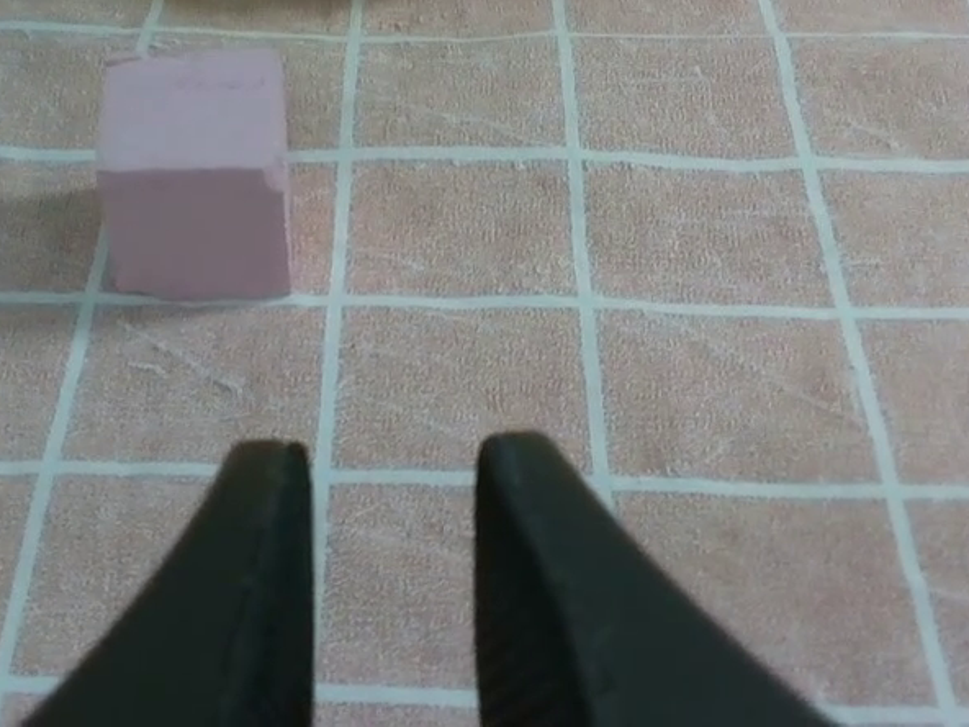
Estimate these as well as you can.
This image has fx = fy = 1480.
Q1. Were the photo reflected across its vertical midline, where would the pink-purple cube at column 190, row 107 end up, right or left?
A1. Right

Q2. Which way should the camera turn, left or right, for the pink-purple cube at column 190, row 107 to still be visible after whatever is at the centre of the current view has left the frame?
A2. Left

